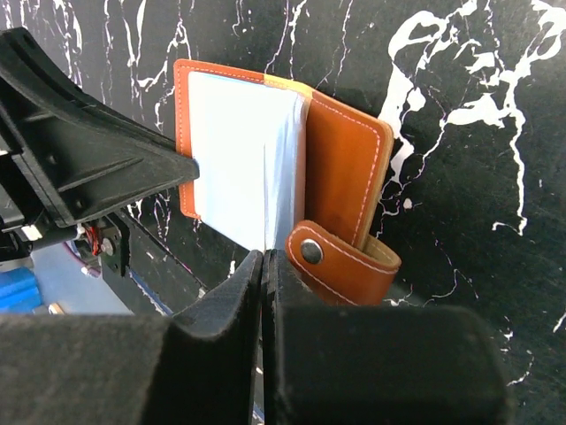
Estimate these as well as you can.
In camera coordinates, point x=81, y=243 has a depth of 17 in.
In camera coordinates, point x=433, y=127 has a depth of 5 in.
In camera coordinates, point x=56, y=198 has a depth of 8 in.
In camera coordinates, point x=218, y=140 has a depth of 8 in.
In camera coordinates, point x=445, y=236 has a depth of 6 in.
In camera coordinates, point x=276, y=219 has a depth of 6 in.
